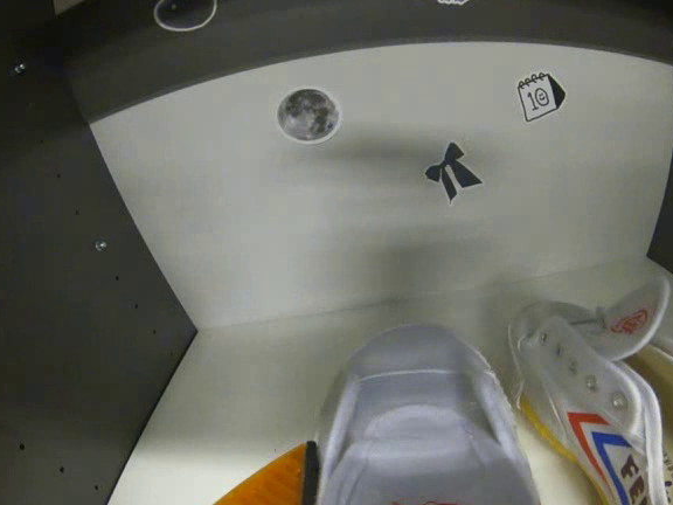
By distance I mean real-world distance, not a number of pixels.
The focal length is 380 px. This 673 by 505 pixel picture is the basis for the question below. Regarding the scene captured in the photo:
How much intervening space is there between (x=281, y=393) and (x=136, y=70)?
0.271 meters

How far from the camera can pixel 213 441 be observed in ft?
0.657

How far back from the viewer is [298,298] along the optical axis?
31.3cm

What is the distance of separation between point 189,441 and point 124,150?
0.231 meters

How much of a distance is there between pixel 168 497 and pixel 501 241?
31.9 cm

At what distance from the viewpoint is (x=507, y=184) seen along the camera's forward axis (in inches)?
10.20

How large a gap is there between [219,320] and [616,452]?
0.318m

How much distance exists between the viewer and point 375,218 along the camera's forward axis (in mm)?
273

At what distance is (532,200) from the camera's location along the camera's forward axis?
267 mm

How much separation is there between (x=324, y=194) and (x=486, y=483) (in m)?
0.221

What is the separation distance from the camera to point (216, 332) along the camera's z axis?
1.072ft

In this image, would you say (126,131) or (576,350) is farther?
(126,131)

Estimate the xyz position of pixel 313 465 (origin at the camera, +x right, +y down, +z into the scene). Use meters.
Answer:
(-0.008, 0.083, 0.109)

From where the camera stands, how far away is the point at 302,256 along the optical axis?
289 millimetres

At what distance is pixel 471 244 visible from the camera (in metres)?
0.289

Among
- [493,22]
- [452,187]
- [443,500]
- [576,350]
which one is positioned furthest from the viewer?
[452,187]

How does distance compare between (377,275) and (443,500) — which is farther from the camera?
(377,275)

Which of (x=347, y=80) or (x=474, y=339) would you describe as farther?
(x=474, y=339)

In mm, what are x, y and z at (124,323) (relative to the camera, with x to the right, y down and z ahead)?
(-149, 53, 227)

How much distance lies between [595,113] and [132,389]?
413mm

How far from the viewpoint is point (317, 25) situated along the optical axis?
19.0 centimetres

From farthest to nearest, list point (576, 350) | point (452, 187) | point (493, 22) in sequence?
point (452, 187) → point (493, 22) → point (576, 350)

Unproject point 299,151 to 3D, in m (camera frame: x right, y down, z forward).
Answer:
(-0.024, -0.077, 0.241)
